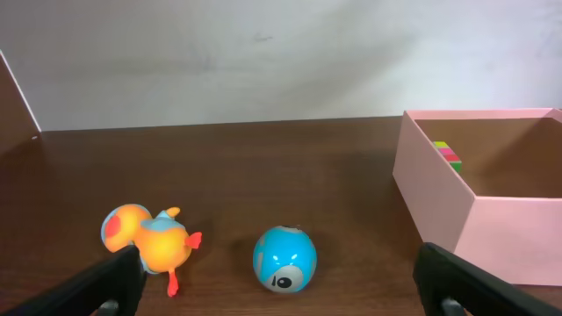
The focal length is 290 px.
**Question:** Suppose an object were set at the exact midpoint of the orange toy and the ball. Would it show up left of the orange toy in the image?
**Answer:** no

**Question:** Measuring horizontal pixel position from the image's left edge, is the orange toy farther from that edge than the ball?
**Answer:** no

